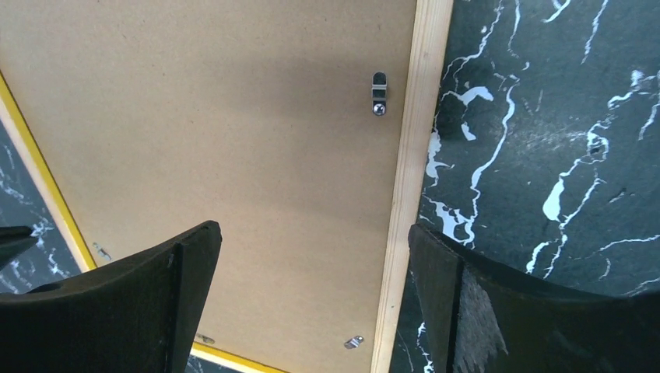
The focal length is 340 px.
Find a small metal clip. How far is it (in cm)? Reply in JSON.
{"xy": [379, 79], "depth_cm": 18.1}
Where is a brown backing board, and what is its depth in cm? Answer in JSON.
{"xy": [193, 100], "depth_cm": 22.8}
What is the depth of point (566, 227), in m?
0.19
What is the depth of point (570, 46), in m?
0.15
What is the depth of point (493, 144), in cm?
18.3
